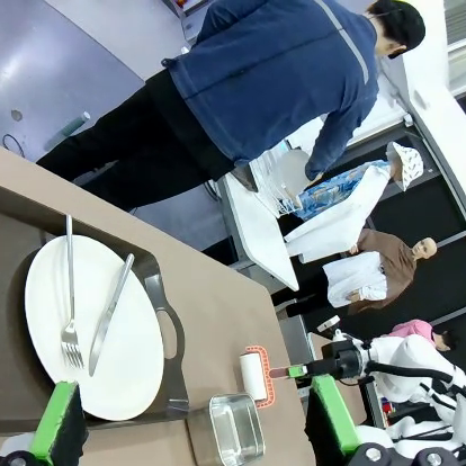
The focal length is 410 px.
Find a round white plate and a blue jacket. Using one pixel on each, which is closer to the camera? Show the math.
Round white plate: pixel (122, 387), depth ≈ 52.3 cm
Blue jacket: pixel (272, 64), depth ≈ 98.9 cm
Depths: 52.3 < 98.9
Answer: round white plate
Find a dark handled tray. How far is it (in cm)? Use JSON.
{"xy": [2, 387], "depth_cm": 38.3}
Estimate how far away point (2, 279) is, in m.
0.436
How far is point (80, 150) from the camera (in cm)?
125.6
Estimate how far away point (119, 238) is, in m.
0.686
